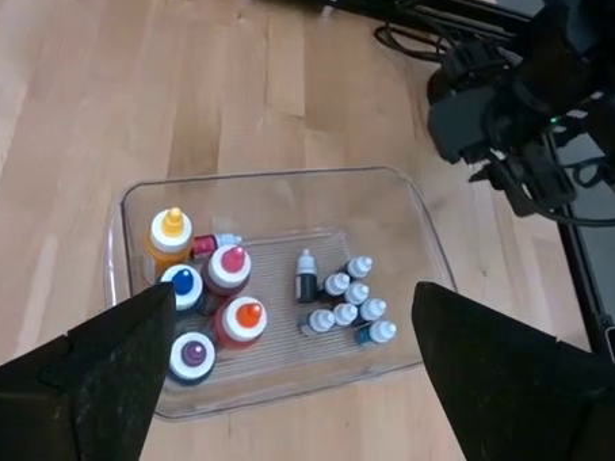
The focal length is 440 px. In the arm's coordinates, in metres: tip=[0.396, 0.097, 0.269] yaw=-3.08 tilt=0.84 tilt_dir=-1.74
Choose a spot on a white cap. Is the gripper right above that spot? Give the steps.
White cap: at (358, 290)
Where the gripper would land: (198, 385)
Error right in the picture ≈ 0.139 m
Error up in the picture ≈ 0.085 m
Picture right, in the arm's axes = (cos(yaw), sin(yaw)) = (cos(-3.08), sin(-3.08)) = (-0.998, -0.062)
Picture up, in the arm's axes = (-sin(yaw), cos(yaw)) = (0.062, -0.998)
Move = error right × picture right + error up × picture up = 0.139 × (-0.998, -0.062) + 0.085 × (0.062, -0.998) = (-0.133, -0.093) m
New position = tip + move = (0.396, 0.097) + (-0.133, -0.093) = (0.263, 0.004) m
Length of the move = √((-0.133)² + (-0.093)²) = 0.162 m
Lined up (within 0.02 m)? 0.162 ≥ 0.02, so no
